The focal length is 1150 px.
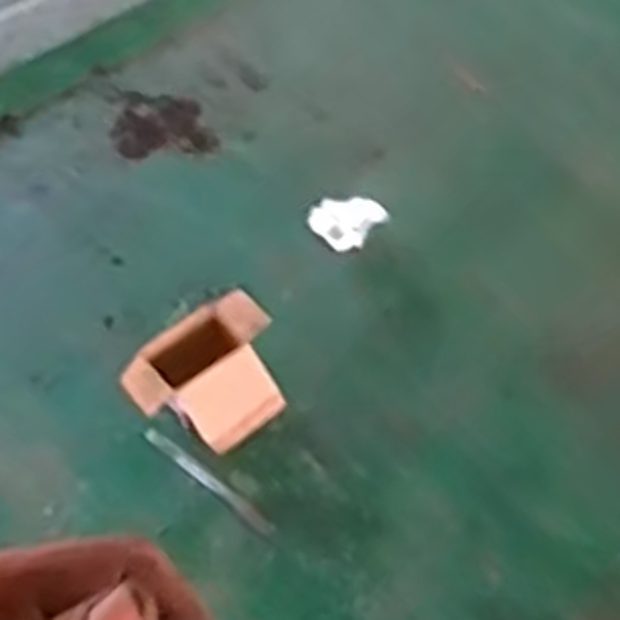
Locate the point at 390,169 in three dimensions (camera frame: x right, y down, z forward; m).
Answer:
(0.140, -0.243, 1.993)

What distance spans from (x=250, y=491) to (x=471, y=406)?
0.34 m

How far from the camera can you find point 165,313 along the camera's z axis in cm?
178.7

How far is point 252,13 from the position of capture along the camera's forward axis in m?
2.19

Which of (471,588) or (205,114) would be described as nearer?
(471,588)

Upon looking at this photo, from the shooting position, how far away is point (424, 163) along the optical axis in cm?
199.9

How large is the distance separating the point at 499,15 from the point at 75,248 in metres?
0.92

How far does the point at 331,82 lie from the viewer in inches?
83.27

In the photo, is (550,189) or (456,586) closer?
(456,586)

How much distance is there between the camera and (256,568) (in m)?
1.56

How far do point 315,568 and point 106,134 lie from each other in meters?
0.89

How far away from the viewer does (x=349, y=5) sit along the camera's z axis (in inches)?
87.47

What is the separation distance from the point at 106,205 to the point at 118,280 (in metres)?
0.17

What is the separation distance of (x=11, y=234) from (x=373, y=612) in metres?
0.85

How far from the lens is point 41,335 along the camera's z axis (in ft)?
5.84

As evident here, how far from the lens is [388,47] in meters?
2.16

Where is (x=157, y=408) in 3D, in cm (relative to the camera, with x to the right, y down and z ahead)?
(-21.0, 13.7, 162.0)

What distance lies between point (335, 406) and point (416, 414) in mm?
119

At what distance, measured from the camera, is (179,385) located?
163.9 centimetres

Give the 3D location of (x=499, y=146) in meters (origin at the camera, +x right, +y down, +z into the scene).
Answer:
(0.335, -0.288, 2.017)
